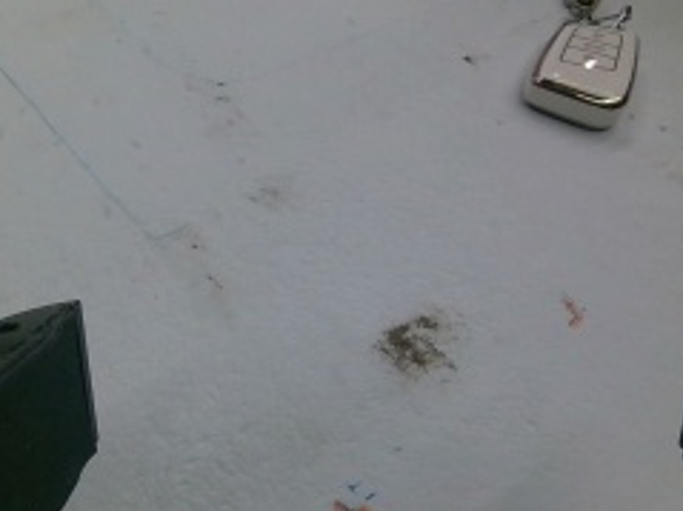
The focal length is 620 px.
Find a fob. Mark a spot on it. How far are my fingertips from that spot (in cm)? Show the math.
Where the fingertips would meet: at (379, 335), depth ≈ 11.4 cm
Fob: at (581, 81), depth ≈ 25.4 cm
Ahead = object depth − fingertip depth = 25.4 − 11.4 = 14.0 cm
Right of the fingertips ≈ 9.5 cm
Down from the fingertips ≈ -9.5 cm
Total distance = √(ahead² + right² + down²) = √(14.0² + 9.5² + (-9.5)²) = 19.4 cm
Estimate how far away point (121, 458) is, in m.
0.157
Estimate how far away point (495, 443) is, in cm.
17.1
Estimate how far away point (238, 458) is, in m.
0.160
